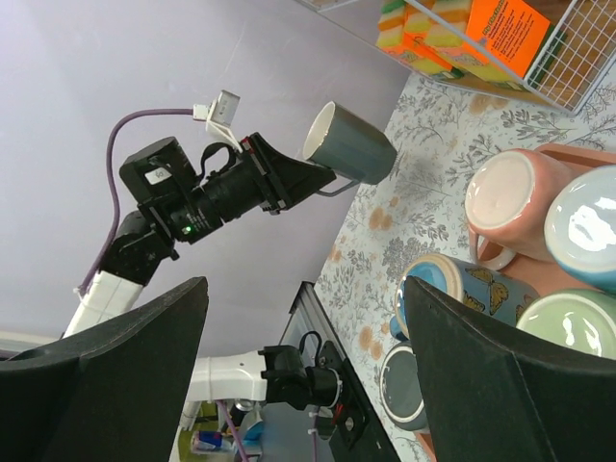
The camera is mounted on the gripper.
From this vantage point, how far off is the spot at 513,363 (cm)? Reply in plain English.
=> The spot at 513,363 has a depth from the camera of 6.9 centimeters.
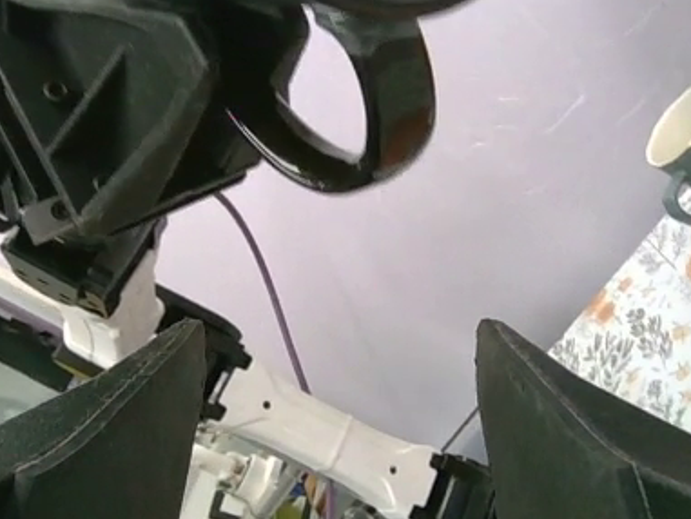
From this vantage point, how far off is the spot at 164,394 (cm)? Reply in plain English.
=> The spot at 164,394 has a depth from the camera of 11.6 centimeters.
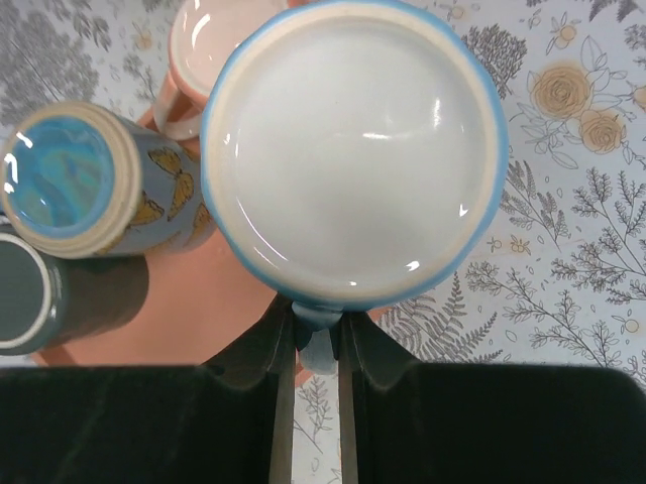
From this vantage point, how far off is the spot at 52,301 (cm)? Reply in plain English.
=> The spot at 52,301 has a depth from the camera of 23.6 centimeters.
